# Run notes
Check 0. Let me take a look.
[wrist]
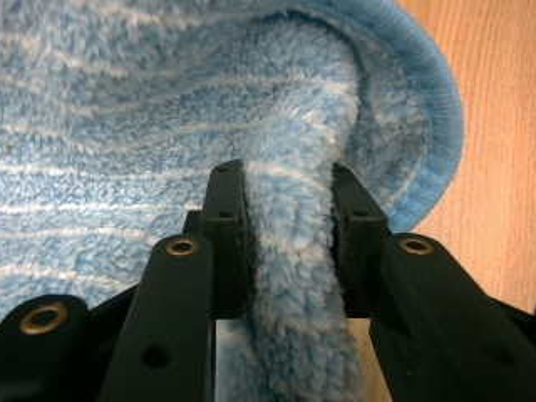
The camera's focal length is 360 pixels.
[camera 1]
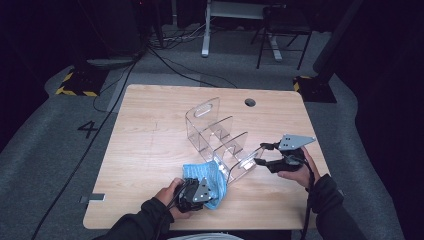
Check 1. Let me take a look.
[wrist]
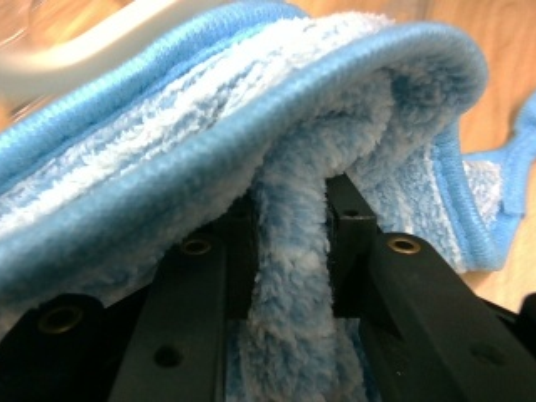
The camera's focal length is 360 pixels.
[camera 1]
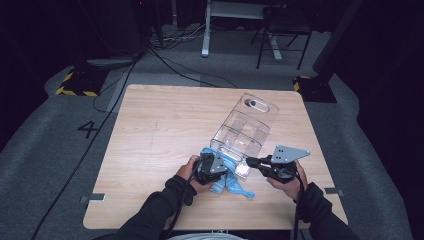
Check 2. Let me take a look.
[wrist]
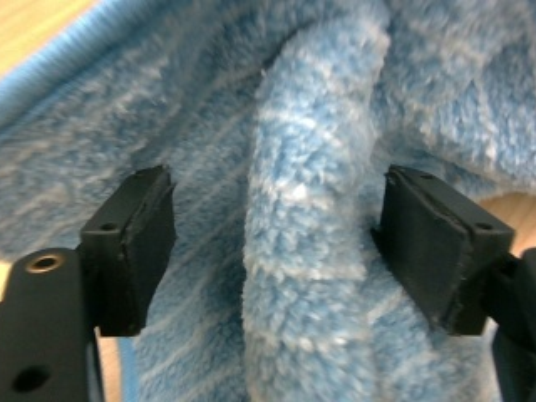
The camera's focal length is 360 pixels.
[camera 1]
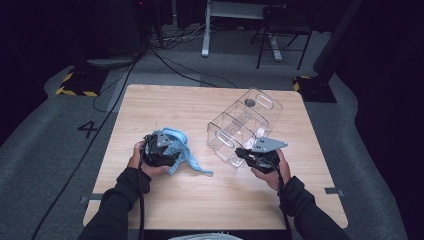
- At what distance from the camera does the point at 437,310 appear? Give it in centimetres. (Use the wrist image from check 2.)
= 8.6
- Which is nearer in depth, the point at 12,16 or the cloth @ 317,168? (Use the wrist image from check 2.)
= cloth @ 317,168
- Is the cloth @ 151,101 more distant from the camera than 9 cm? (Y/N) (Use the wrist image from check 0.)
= Y.
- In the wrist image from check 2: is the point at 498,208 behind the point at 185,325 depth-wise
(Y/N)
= Y.
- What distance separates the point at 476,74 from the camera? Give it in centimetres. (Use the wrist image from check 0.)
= 14.1
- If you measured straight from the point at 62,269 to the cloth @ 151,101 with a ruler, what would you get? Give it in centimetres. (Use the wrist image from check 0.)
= 6.6
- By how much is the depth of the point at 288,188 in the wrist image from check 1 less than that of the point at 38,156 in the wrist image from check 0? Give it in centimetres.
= 5.6
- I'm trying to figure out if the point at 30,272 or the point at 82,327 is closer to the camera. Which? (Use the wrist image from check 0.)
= point at 82,327
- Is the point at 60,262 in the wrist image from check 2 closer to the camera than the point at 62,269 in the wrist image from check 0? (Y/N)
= Y.
